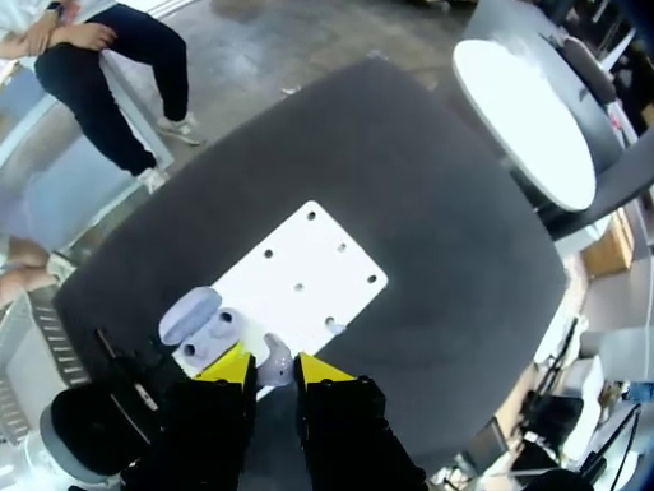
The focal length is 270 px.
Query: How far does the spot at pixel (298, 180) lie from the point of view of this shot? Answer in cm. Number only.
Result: 39.1
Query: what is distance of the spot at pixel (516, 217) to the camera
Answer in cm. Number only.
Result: 42.3
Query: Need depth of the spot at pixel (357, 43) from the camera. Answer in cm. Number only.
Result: 144.9
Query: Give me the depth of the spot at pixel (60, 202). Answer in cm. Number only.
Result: 87.0
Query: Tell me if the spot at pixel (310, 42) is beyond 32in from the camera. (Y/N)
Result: Y
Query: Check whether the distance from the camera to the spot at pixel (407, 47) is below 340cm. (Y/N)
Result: Y
